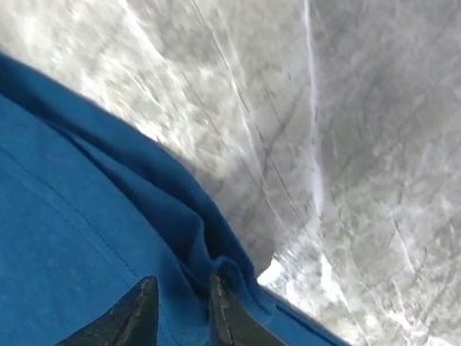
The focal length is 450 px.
[request] Before grasping the navy cloth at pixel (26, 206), should you move the gripper right? Reply YES or NO.
[reply] NO
[request] depth of the navy cloth
(in inches)
[reply] 7.3 in
